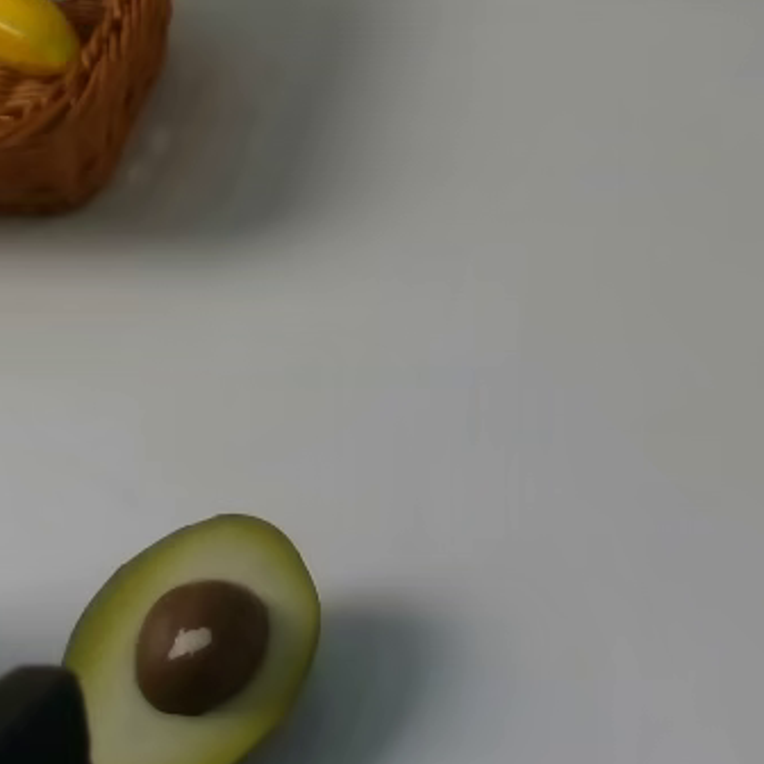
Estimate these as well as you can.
Q: Is the basket @ column 5, row 126 found to the left or right of the brown pit in this wrist-cam image?
A: left
Q: Compared to the brown pit, is the basket @ column 5, row 126 down or up on screen?
A: up
Q: Is the brown pit narrow enough for a parallel gripper with a 1.5 cm stroke?
A: Nope
